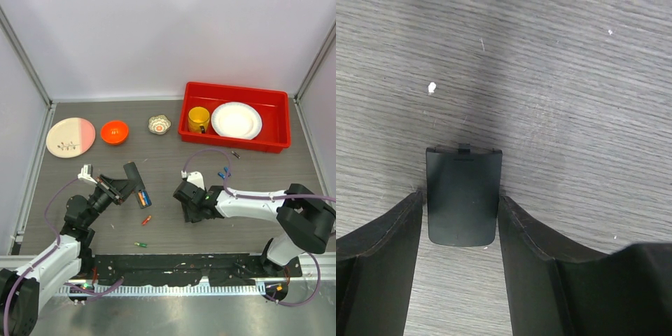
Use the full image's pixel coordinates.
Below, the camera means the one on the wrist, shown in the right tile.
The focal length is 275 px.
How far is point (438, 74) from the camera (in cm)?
12.5
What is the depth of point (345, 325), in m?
0.062
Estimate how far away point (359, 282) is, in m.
0.061
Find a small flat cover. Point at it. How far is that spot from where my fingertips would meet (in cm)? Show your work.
Where the fingertips would meet: at (458, 200), depth: about 14.9 cm
Small flat cover: at (462, 196), depth: about 14.2 cm
Forward = object depth - fingertip depth = 14.2 - 14.9 = -0.7 cm
Right of the fingertips: about 0.2 cm
Down from the fingertips: about -0.3 cm
Distance = sqrt(forward^2 + right^2 + down^2) = sqrt((-0.7)^2 + 0.2^2 + (-0.3)^2) = 0.8 cm
